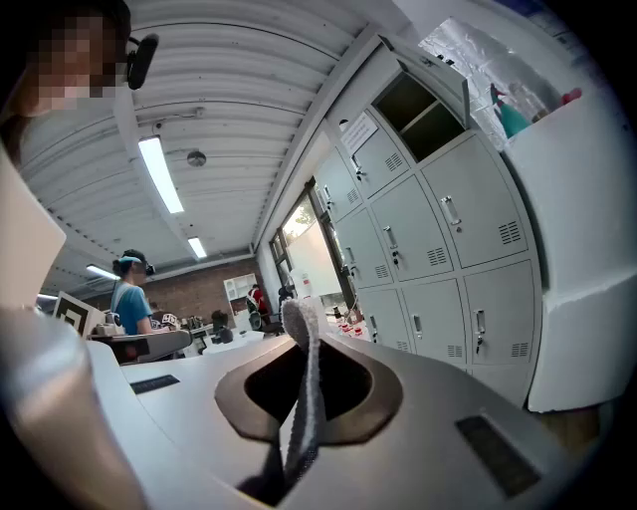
(1) Camera-to-spot at pixel column 305, row 246 range?
[1] 4.26 metres [2] 2.84 metres
Solution: [2] 2.84 metres
(2) closest to cam between the spot at pixel column 326, row 224 and the spot at pixel column 298, row 232?
[1] the spot at pixel column 326, row 224 [2] the spot at pixel column 298, row 232
Solution: [1] the spot at pixel column 326, row 224
(3) How much distance separates the camera from the spot at pixel column 239, row 140?
[1] 4.72 metres [2] 3.16 metres [3] 2.12 metres [4] 1.42 metres
Solution: [4] 1.42 metres
